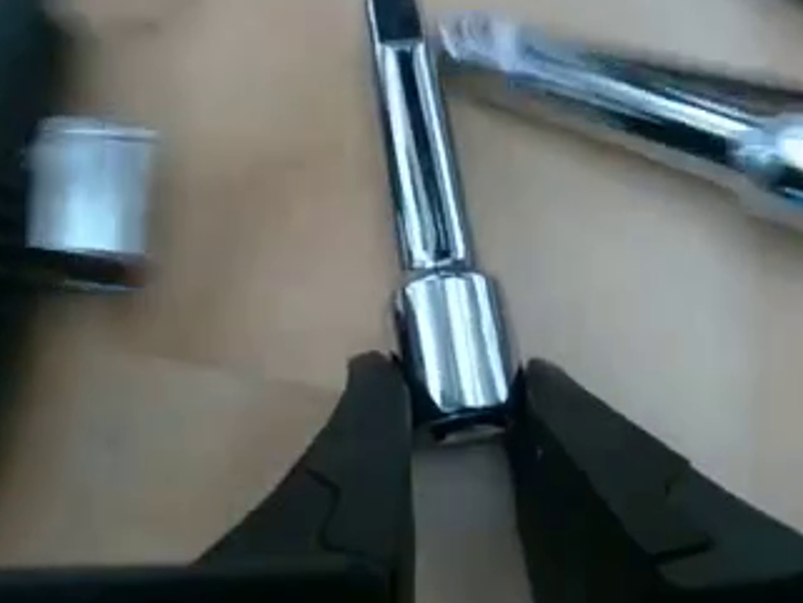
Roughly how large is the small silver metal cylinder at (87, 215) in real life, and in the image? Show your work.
True size ≈ 2.5 cm
Opposite edges: (83, 289), (94, 119)
Apparent size = √((94 − 83)² + (289 − 119)²) = 170 px
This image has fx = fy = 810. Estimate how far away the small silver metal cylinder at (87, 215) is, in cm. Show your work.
Distance from the camera = focal length × true size ÷ apparent size = 810 × 2.5 ÷ 170 = 11.9 cm
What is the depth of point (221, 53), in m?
0.13
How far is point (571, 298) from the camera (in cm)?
11.4
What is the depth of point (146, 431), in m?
0.10
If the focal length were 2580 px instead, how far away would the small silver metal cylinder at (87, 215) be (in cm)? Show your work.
Distance from the camera = focal length × true size ÷ apparent size = 2580 × 2.5 ÷ 170 = 37.9 cm
